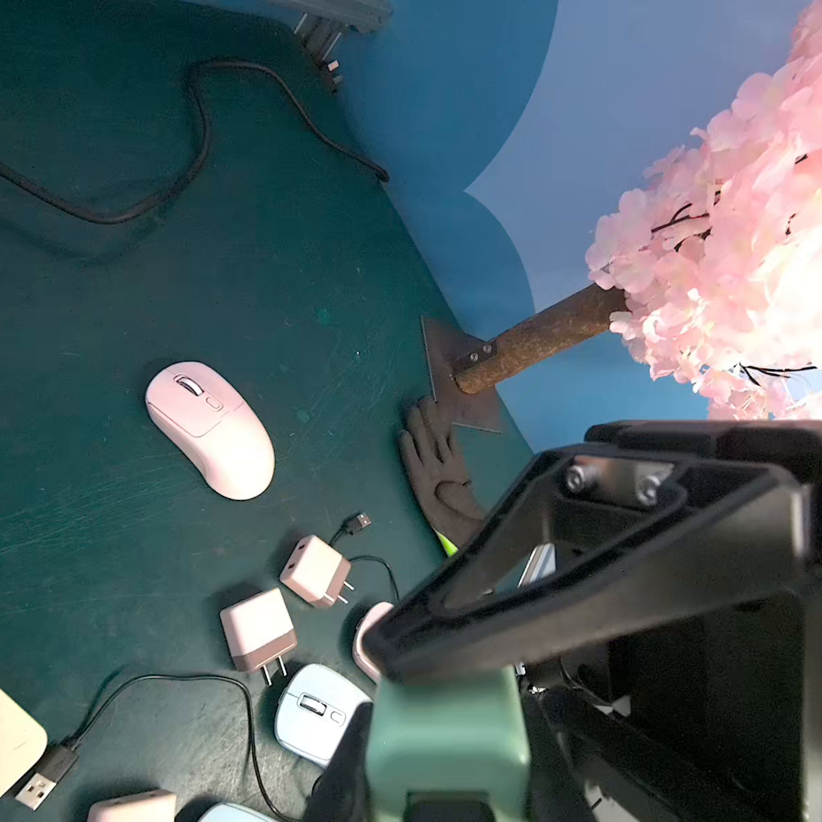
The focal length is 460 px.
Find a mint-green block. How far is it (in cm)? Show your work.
Position in the image: (447, 741)
Endpoints: (364, 744), (529, 744)
Apparent size = 529 - 364 = 165 px
Actual size ~ 2.7 cm
Depth = focal length * actual size / apparent size = 460 * 2.7 / 165 = 7.5 cm
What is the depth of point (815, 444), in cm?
10.0
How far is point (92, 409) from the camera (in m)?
0.312
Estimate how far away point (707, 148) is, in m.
0.324
